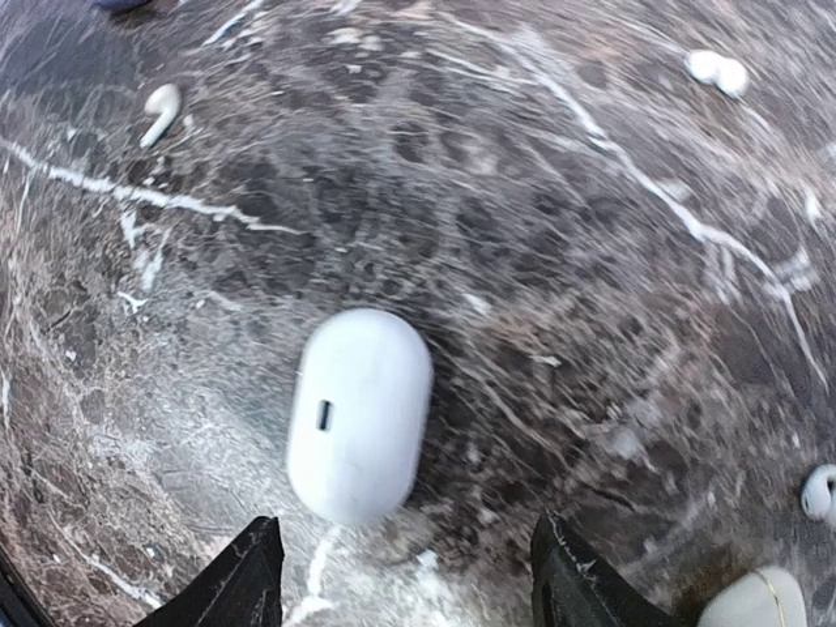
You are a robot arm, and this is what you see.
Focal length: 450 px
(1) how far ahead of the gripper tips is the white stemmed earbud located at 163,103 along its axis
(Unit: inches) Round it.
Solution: The white stemmed earbud located at 163,103: 5 inches.
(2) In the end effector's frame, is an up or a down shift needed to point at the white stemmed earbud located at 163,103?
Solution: The gripper should go up.
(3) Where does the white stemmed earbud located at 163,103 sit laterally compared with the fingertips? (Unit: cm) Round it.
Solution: Estimate: 11 centimetres to the left.
